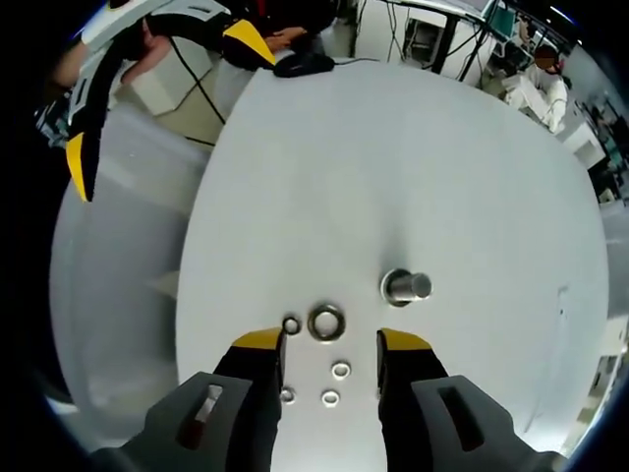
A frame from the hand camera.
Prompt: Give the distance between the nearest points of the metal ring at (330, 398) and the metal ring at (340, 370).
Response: approximately 1 cm

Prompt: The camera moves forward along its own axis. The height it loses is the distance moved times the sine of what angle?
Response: approximately 73 degrees

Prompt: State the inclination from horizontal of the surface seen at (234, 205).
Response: approximately 0 degrees

